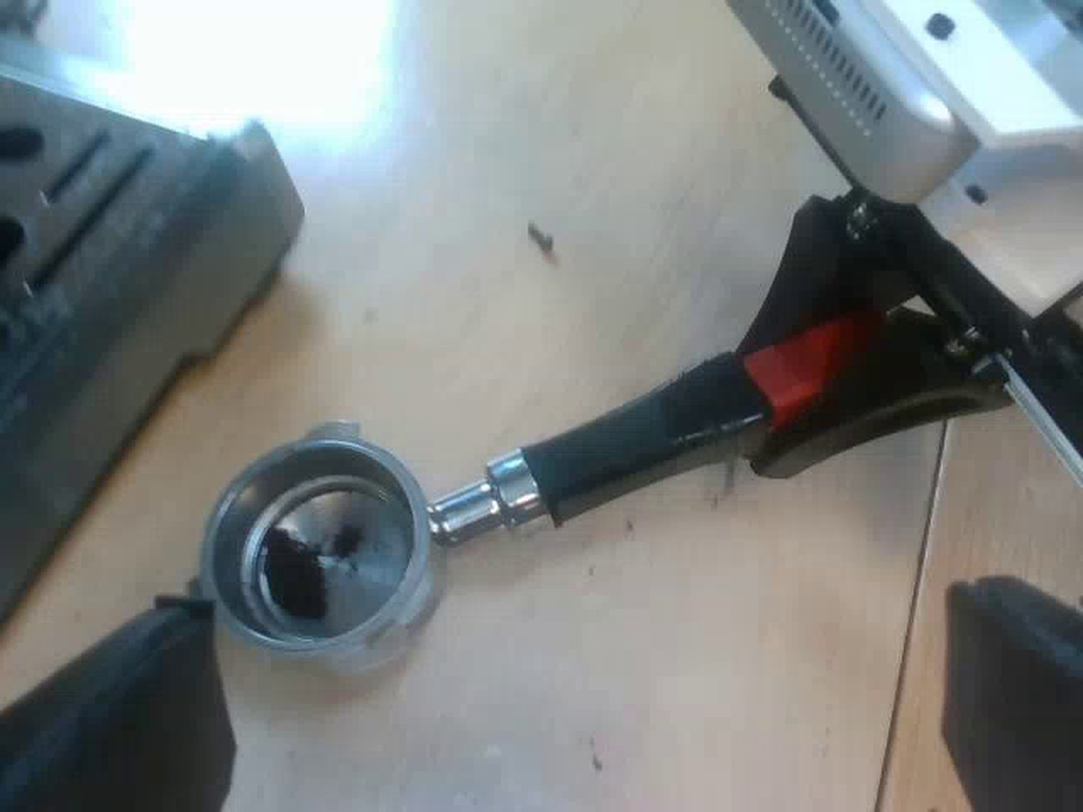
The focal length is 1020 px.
Find the true width of the dark handle @ (698, 422).

0.024 m

Please estimate the real-world length of the dark handle @ (698, 422), taking its longest visible dimension.

0.070 m

Give the depth of the dark handle @ (698, 422) relative to the camera.

0.293 m

